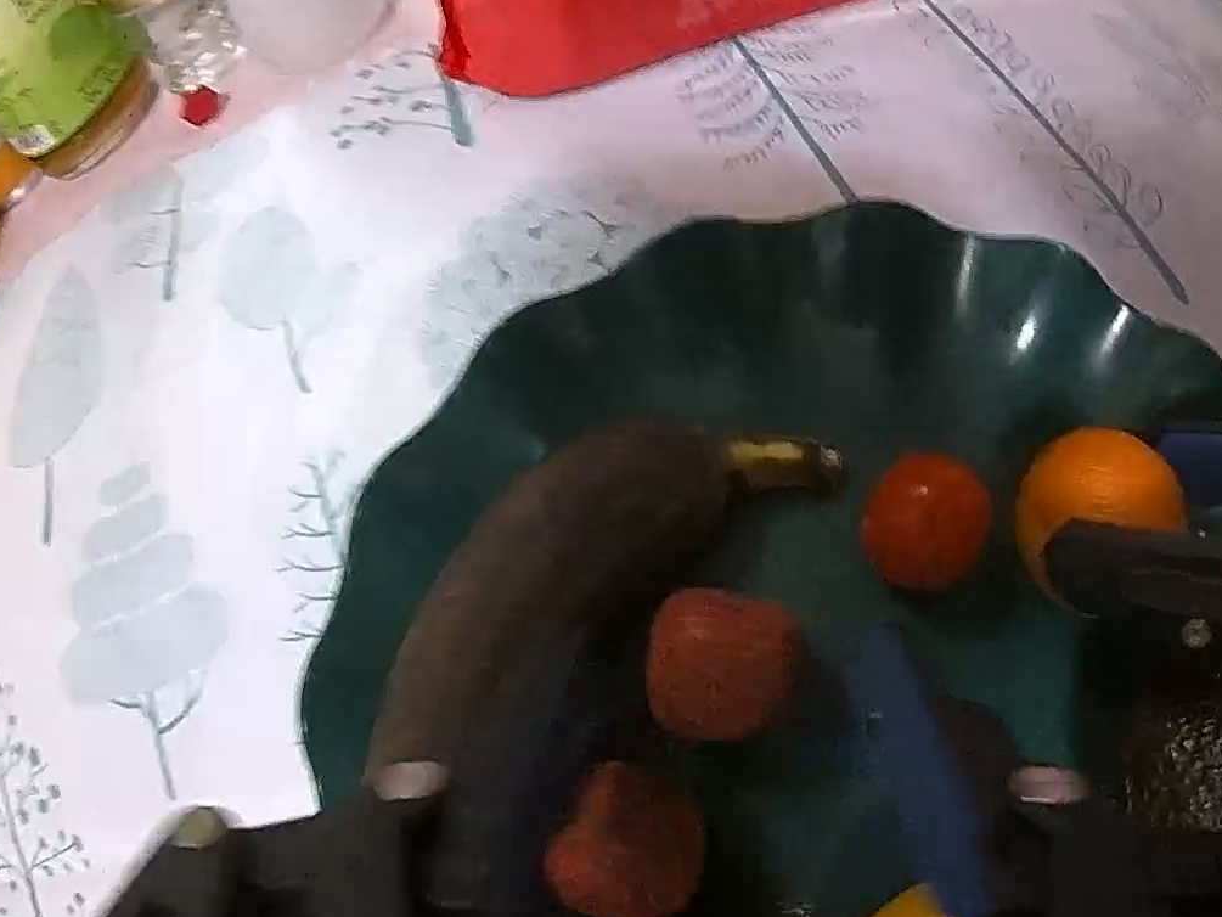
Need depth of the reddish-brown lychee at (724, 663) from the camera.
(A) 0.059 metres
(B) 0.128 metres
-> (B) 0.128 metres
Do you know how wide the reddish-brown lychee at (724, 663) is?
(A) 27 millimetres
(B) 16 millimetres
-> (A) 27 millimetres
